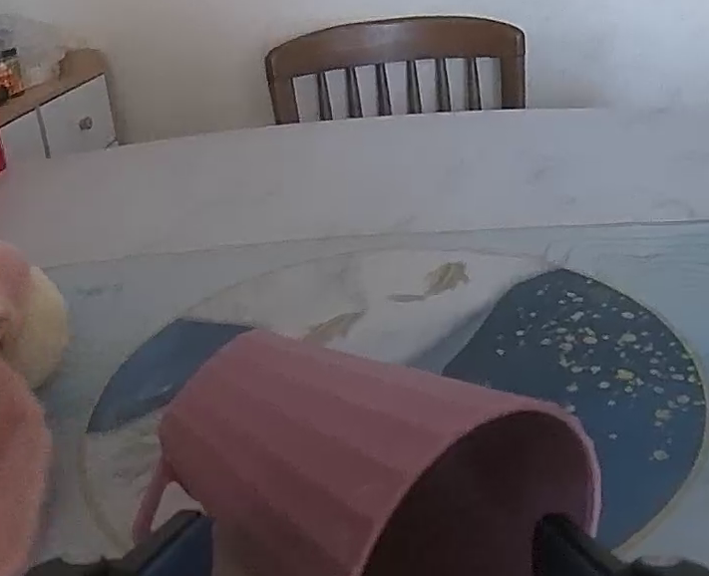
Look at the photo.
Assess if the surface at (699, 375) is at a larger distance from the camera than the surface at (481, 100).
Answer: No.
Assess if the surface at (570, 541) is at a larger distance from the camera than the surface at (480, 269).
Answer: No.
Assess if the surface at (3, 456) is at a larger distance from the camera than the surface at (650, 39).
Answer: No.
What is the distance between the camera and the surface at (123, 24)?
Answer: About 131.0 cm.
In three-dimensional space, how far apart are the surface at (3, 456) and the surface at (481, 100)?
Answer: About 120.8 cm.
